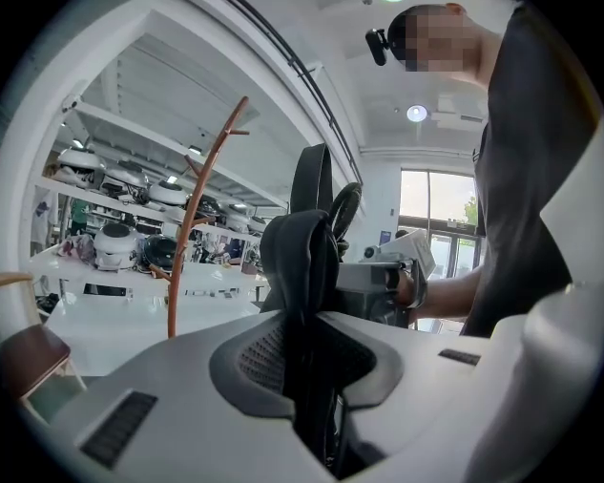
Are the camera and the strap at pixel [301, 251] separated by more than 0.06 m? True or false?
Answer: True.
Can you estimate how far the spot at pixel [286, 125] is from the strap at pixel [301, 251]? In m, please. Answer in a sentence.
Answer: The distance separating the strap at pixel [301, 251] and the spot at pixel [286, 125] is roughly 1.90 m.
The spot at pixel [286, 125] — depth? In m, please. Answer in a sentence.
Answer: The distance between the lens and the spot at pixel [286, 125] is 1.41 m.
Tell me which of the spot at pixel [423, 189] and the spot at pixel [399, 245] is more distant from the lens. Answer in a sentence.
Answer: In this photo, of the spot at pixel [423, 189] and the spot at pixel [399, 245], the more distant one is the spot at pixel [423, 189].
Kindly provide the distance between the spot at pixel [413, 134] and the spot at pixel [363, 122]. In m, please. Answer in a sentence.
Answer: The direct distance between the spot at pixel [413, 134] and the spot at pixel [363, 122] works out to 1.97 m.
Taking depth into account, what's the distance between the spot at pixel [247, 126] and the spot at pixel [399, 245]? In m, please. Answer in a sentence.
Answer: Between the spot at pixel [247, 126] and the spot at pixel [399, 245], the distance is 2.38 m.
How far off is the spot at pixel [247, 126] from whoever took this picture? In m, please. Answer in a sentence.
Answer: The range from the camera to the spot at pixel [247, 126] is 1.65 m.
Now find how far the spot at pixel [423, 189] is from the spot at pixel [300, 133]. In m, please. Answer in a sentence.
Answer: The spot at pixel [300, 133] and the spot at pixel [423, 189] sit about 5.08 m from each other.
